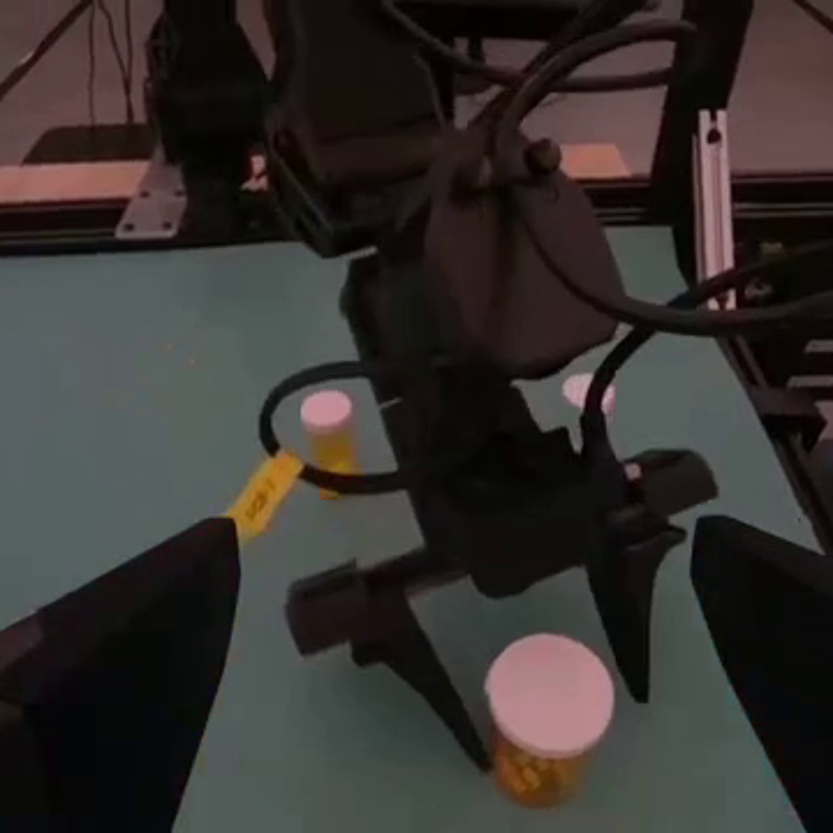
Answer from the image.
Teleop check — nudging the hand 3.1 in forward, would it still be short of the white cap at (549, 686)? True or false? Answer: True
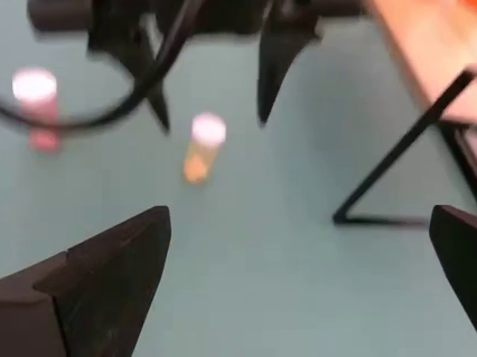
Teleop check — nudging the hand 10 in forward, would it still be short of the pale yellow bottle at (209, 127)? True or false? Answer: False
